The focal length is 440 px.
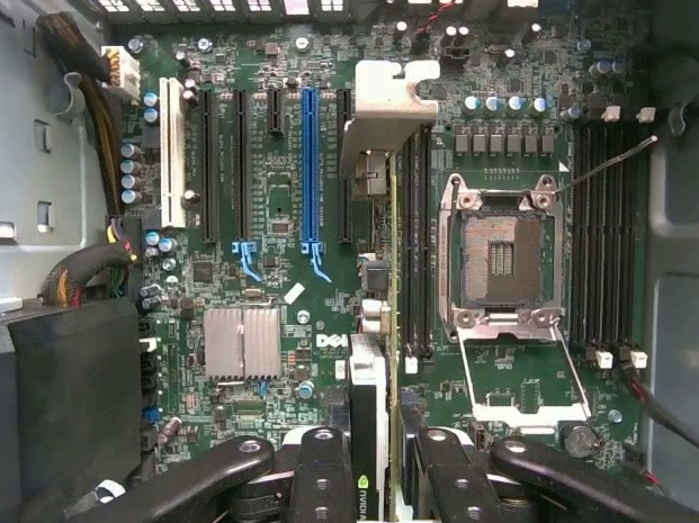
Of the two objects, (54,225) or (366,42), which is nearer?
(54,225)

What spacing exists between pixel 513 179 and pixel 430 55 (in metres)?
0.091

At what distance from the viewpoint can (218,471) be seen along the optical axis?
89 millimetres

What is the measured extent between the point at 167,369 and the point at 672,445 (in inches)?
12.02

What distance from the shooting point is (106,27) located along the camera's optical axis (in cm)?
26.2

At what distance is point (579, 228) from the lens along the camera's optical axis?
0.269 m

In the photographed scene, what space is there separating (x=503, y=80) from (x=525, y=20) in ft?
0.108

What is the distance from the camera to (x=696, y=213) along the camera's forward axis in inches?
9.57

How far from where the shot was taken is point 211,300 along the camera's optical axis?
0.272 metres

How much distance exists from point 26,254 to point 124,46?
0.477 feet

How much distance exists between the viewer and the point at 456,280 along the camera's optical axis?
27.2cm

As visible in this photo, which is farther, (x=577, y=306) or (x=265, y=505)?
(x=577, y=306)

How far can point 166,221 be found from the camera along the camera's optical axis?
25.5 cm

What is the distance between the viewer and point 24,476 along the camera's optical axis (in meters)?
0.160

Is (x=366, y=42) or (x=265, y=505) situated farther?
(x=366, y=42)

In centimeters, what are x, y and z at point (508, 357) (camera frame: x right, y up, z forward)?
(9.9, -6.0, 27.6)

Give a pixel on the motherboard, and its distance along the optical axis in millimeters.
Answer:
[269, 216], 271 millimeters

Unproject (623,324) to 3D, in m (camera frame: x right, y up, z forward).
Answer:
(0.168, -0.039, 0.270)
